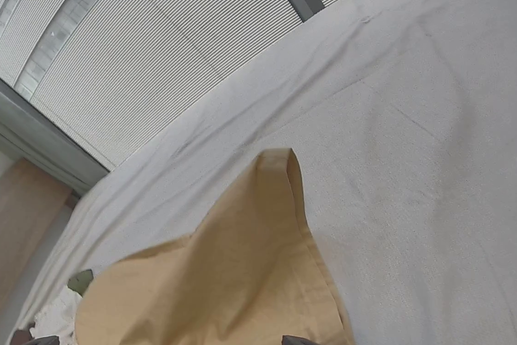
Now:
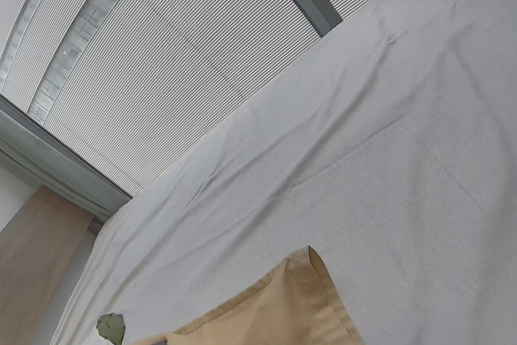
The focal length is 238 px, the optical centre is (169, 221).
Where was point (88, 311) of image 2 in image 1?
[61, 274]
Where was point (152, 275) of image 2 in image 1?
[123, 231]
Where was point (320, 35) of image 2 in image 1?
[303, 20]
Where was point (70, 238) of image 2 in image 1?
[48, 209]
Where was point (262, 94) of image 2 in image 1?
[242, 71]
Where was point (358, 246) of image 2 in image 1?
[315, 175]
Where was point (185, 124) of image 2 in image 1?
[167, 100]
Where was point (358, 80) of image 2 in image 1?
[329, 53]
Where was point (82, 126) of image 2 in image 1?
[65, 99]
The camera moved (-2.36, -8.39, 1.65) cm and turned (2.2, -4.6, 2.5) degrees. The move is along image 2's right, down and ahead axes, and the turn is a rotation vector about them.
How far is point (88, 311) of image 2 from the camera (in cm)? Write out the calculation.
In image 1: (61, 274)
Lens distortion: too large to triangulate
Depth by eye ≈ 79.6 cm
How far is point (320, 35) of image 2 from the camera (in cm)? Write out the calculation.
In image 1: (303, 20)
Lens distortion: too large to triangulate
Depth by eye ≈ 74.9 cm
